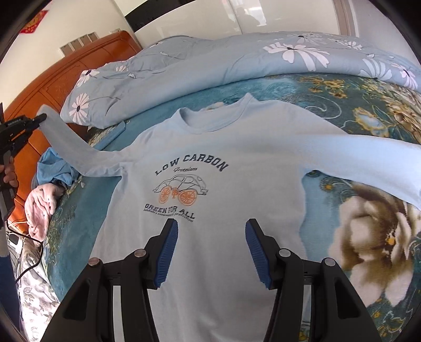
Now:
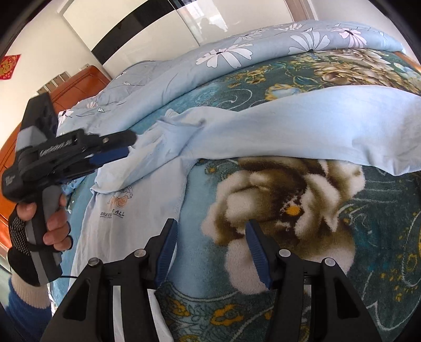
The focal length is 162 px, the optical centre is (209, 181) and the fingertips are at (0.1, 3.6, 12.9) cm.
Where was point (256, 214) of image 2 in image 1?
[371, 241]
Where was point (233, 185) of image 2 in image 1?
[353, 210]
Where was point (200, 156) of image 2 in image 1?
[317, 168]
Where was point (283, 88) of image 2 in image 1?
[367, 114]
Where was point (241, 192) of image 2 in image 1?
[360, 219]
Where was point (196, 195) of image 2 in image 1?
[317, 213]
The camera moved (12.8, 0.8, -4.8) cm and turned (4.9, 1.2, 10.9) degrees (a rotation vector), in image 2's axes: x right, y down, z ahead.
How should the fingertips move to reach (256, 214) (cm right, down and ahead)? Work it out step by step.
In image 1: (371, 241)
Lens distortion: too large to triangulate
Estimated depth ≈ 13.5 cm
Right of the camera ≈ 4.1 cm
Down from the camera ≈ 2.9 cm
From the fingertips = (right, down, depth) - fingertips = (4.1, 2.9, 13.5) - (0.1, 3.6, 12.9) = (4.0, -0.7, 0.6) cm
Between the fingers? maybe
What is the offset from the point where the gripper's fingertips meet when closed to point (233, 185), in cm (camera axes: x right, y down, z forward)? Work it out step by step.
In image 1: (353, 210)
Lens distortion: too large to triangulate
Estimated depth ≈ 16.5 cm
Right of the camera = (x - centre x) * depth / focal length = (233 - 209) * 16.5 / 162 = 2.4 cm
Down from the camera = (y - centre y) * depth / focal length = (185 - 181) * 16.5 / 162 = 0.4 cm
From the fingertips = (right, down, depth) - fingertips = (2.4, 0.4, 16.5) - (0.1, 3.6, 12.9) = (2.3, -3.2, 3.6) cm
Between the fingers? no
